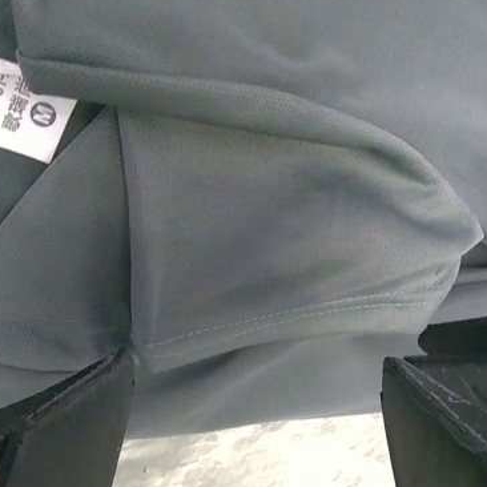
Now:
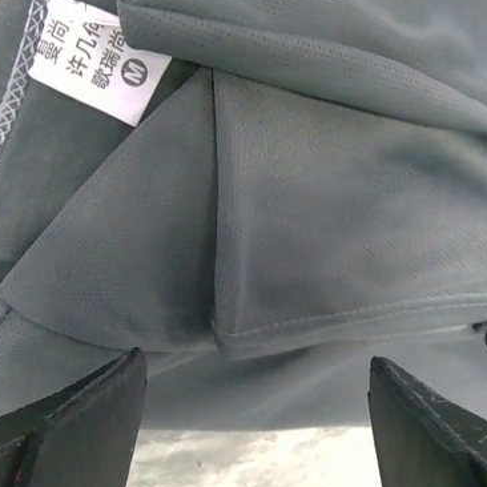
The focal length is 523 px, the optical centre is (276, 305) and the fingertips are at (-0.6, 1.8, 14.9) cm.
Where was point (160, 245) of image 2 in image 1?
[81, 270]
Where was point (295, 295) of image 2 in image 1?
[207, 305]
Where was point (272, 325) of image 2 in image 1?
[187, 334]
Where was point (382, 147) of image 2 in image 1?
[281, 166]
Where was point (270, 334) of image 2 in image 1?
[186, 343]
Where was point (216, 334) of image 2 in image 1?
[134, 346]
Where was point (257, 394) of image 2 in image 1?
[192, 399]
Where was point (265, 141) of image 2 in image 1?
[170, 167]
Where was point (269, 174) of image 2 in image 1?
[175, 198]
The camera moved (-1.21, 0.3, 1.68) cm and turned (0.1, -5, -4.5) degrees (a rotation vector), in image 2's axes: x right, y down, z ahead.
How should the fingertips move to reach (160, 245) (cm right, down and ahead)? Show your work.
Same point in image 1: (81, 270)
Lens distortion: small
With the camera's turn undone = (81, 270) rotated by (-0.1, 5, 4.5) degrees = (135, 259)
Disparity in x = 135 - 160 = -25 px
Pixels from centre = 135 - 276 = -141 px
Depth = (focal length * move right - pixels from centre * move ahead) / disparity = (523 * (-1.21) - (-141) * 1.68) / (-25) = (-632.83 - (-236.88)) / (-25) = -395.95 / (-25) = 15.8 cm
Right of the camera = (x - centre x) * depth / focal length = (160 - 276) * 15.8 / 523 = -3.5 cm
Down from the camera = (y - centre y) * depth / focal length = (245 - 305) * 15.8 / 523 = -1.8 cm
From the fingertips = (right, down, depth) - fingertips = (-3.5, -1.8, 15.8) - (-0.6, 1.8, 14.9) = (-2.9, -3.6, 0.9) cm
Between the fingers? no
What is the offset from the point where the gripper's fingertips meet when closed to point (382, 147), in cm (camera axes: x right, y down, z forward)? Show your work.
Same point in image 1: (281, 166)
Lens distortion: small
With the camera's turn undone = (281, 166) rotated by (-0.1, 5, 4.5) degrees = (338, 169)
Disparity in x = 338 - 382 = -44 px
Pixels from centre = 338 - 276 = 62 px
Depth = (focal length * move right - pixels from centre * move ahead) / disparity = (523 * (-1.21) - 62 * 1.68) / (-44) = (-632.83 - 104.16) / (-44) = -736.99 / (-44) = 16.7 cm
Right of the camera = (x - centre x) * depth / focal length = (382 - 276) * 16.7 / 523 = 3.4 cm
Down from the camera = (y - centre y) * depth / focal length = (147 - 305) * 16.7 / 523 = -5.0 cm
From the fingertips = (right, down, depth) - fingertips = (3.4, -5.0, 16.7) - (-0.6, 1.8, 14.9) = (4.0, -6.8, 1.8) cm
Between the fingers? no
